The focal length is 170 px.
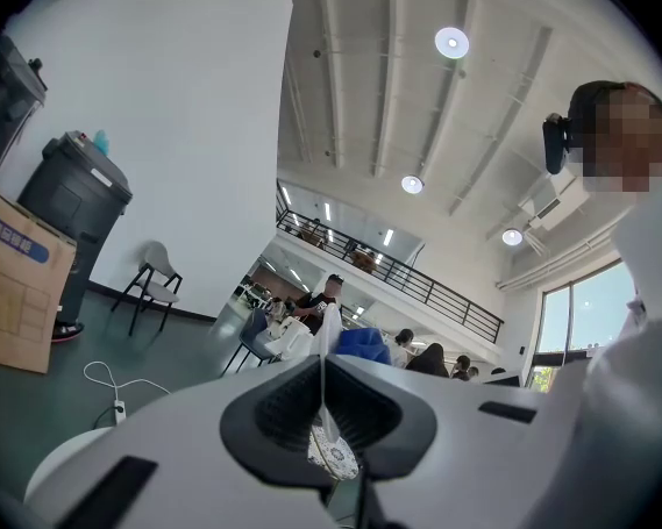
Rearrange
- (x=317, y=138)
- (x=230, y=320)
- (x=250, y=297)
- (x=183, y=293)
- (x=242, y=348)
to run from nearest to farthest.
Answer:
(x=183, y=293)
(x=242, y=348)
(x=230, y=320)
(x=317, y=138)
(x=250, y=297)

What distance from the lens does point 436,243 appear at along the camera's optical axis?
16.899 feet

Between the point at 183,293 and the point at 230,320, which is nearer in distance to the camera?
the point at 183,293

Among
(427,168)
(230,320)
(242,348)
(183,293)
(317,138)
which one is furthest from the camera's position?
(317,138)

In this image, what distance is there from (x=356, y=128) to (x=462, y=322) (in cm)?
639.2

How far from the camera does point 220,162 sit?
1587 millimetres

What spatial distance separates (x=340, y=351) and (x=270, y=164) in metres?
2.75

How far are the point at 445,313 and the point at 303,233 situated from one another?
5033 millimetres

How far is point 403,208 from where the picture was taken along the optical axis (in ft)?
18.07

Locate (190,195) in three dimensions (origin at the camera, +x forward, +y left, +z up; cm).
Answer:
(146.3, 146.0, 74.3)

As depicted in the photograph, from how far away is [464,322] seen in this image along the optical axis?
408.4cm

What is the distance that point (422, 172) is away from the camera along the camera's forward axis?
15.031ft

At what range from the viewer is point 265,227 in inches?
114.75

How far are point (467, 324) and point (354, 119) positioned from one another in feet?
22.18

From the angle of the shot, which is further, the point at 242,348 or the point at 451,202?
the point at 451,202

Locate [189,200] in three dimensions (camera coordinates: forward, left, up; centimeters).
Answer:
(147.5, 148.2, 69.7)

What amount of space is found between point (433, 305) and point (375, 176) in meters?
4.58

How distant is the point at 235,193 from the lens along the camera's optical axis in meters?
2.00

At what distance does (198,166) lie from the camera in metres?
1.39

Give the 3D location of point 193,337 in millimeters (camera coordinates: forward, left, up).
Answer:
(1759, 1749, -929)

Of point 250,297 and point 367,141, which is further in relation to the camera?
point 250,297

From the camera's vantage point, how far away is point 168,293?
1344mm

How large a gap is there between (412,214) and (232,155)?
5.35m
